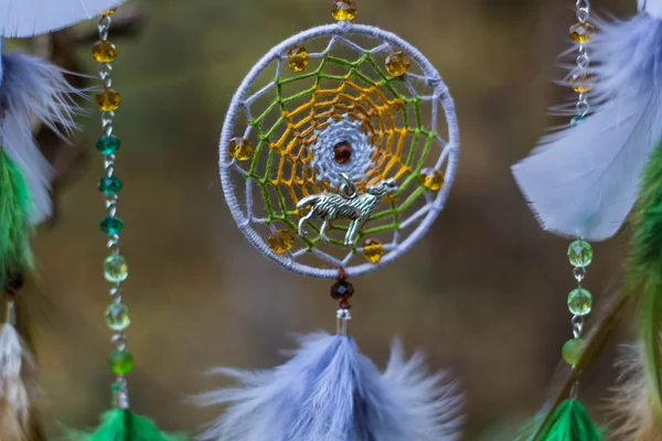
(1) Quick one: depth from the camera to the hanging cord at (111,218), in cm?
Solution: 34.6 cm
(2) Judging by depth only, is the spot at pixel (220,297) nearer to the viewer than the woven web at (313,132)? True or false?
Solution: false
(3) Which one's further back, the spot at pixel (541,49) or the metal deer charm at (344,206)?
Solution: the spot at pixel (541,49)
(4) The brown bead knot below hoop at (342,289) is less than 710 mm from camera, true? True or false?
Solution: true
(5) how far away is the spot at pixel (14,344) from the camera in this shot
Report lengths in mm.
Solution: 336 mm
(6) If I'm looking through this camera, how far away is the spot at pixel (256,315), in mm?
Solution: 457 mm
